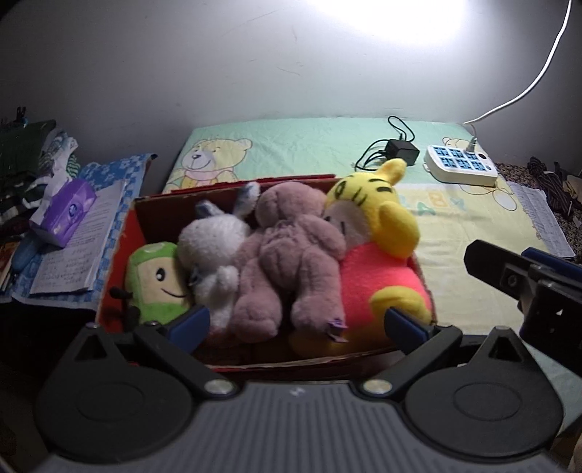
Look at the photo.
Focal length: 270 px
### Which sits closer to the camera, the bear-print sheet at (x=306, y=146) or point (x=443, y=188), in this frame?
point (x=443, y=188)

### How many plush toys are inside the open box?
Four plush toys

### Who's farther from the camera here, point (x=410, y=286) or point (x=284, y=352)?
point (x=284, y=352)

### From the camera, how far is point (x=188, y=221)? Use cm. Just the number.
30.8

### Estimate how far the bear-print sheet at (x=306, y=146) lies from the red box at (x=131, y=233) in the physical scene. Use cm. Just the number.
41.5

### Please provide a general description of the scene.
An open reddish box holding soft plush toys rests in front of a table covered with a pale, bear-patterned sheet. A white electronic device and a small black item with a cable lie on the table against a plain grey wall. Dark gripper parts are visible in the foreground and on the right, and assorted items clutter both sides.

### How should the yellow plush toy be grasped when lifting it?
Gently around its body, without pulling its ears

